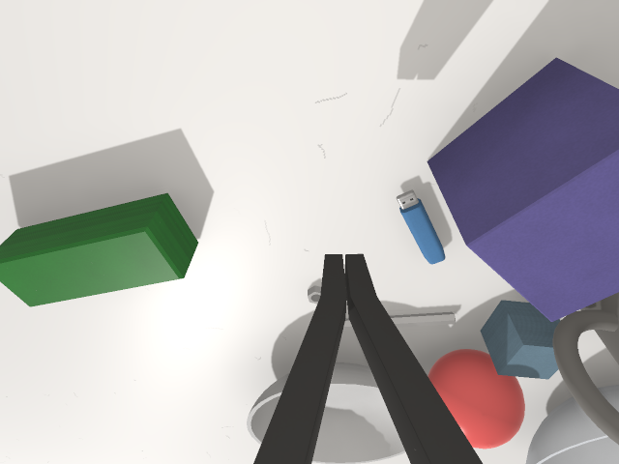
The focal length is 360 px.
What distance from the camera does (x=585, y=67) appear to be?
131 millimetres

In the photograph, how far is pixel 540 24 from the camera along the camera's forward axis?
0.405 feet

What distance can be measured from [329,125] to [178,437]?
345 mm

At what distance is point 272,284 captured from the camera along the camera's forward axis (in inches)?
8.25

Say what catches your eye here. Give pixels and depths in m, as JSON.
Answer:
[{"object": "plug", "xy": [421, 227], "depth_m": 0.170}, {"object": "block", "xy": [542, 188], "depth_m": 0.103}, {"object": "bowl", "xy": [344, 419], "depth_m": 0.299}, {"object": "ball", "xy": [479, 396], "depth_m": 0.203}, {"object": "nut", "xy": [314, 294], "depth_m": 0.206}]

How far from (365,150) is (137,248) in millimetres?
107

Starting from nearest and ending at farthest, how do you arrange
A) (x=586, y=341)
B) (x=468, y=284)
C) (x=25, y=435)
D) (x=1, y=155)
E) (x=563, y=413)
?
(x=1, y=155) → (x=468, y=284) → (x=586, y=341) → (x=563, y=413) → (x=25, y=435)

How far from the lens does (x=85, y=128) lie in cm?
15.2

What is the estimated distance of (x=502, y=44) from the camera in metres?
0.13

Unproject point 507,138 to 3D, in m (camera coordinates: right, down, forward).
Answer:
(0.069, -0.032, 0.126)

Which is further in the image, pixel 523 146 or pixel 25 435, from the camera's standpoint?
pixel 25 435

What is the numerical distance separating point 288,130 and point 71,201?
0.374ft

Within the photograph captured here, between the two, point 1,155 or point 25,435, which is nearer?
point 1,155

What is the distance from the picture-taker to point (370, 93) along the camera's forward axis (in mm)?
139

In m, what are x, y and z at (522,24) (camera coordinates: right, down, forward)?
(0.073, -0.071, 0.124)

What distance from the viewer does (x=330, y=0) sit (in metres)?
0.12

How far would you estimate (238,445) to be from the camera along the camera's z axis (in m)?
0.36

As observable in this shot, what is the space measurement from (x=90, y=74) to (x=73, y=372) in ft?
0.79
